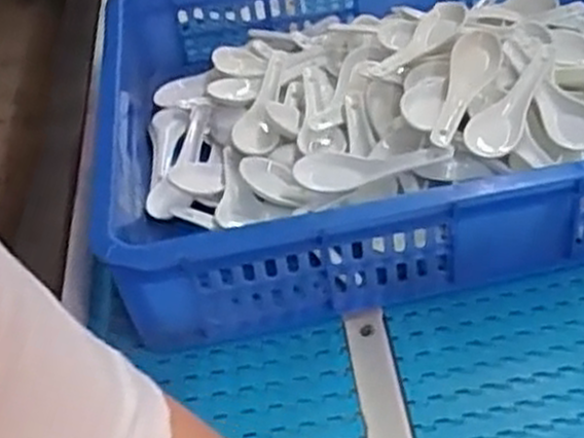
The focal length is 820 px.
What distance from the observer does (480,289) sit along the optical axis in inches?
24.37

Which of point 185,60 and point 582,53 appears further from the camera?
point 185,60

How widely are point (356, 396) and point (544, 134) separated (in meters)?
0.257

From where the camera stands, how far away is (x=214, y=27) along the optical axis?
2.950 ft

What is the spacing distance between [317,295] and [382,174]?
0.350 feet

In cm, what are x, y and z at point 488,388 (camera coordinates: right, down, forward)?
(13.7, 11.8, 55.9)

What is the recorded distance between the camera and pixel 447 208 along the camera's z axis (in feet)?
1.863

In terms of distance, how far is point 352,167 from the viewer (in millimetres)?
646

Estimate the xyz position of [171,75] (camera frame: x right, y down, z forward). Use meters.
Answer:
(-0.123, -0.149, 0.882)

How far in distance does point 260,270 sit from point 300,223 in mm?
54

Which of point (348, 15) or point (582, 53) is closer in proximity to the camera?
point (582, 53)

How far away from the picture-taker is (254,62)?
81.9 cm

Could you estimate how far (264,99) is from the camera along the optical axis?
74.7 cm

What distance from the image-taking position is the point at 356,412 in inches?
22.04

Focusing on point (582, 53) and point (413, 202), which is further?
point (582, 53)

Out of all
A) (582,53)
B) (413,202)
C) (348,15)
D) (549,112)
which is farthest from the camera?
(348,15)

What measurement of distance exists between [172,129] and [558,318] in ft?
1.336

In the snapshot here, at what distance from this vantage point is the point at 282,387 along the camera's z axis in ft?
1.922

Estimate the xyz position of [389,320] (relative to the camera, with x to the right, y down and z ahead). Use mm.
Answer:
(74, 77, 617)

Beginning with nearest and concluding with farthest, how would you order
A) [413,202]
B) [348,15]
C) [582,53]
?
[413,202] → [582,53] → [348,15]

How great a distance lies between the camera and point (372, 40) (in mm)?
753

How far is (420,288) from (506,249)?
0.241 feet

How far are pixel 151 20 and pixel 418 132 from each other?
35.7 cm
